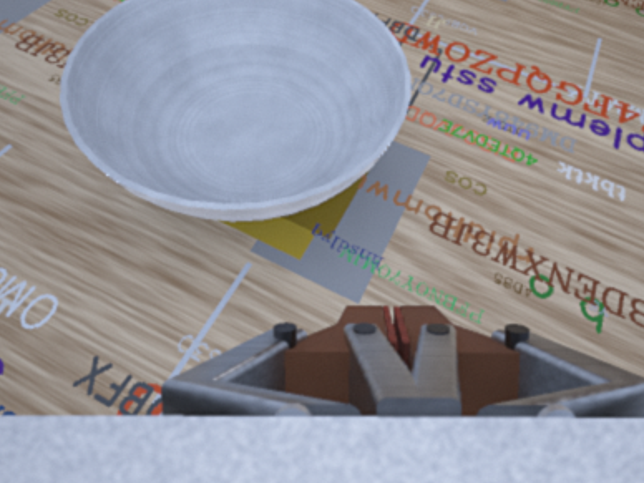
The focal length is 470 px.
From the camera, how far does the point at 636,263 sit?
26.7 centimetres

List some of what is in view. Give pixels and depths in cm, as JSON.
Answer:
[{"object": "bowl", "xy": [236, 93], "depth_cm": 31.2}]

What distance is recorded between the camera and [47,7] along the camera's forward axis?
0.35 metres

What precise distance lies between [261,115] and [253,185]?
0.06 meters

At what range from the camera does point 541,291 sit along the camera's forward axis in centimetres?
25.7

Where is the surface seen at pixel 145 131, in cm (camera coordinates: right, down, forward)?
(-10.3, -6.5, 28.0)

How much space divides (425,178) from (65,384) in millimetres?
214

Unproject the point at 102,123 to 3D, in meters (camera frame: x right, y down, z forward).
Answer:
(-0.117, -0.063, 0.256)

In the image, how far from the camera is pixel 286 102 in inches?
12.22

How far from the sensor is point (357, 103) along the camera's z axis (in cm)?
29.1

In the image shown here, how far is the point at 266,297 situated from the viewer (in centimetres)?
25.0

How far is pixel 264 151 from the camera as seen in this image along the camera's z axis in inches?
11.41

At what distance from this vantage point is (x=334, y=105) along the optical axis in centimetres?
30.2

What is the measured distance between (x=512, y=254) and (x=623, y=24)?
0.27 metres
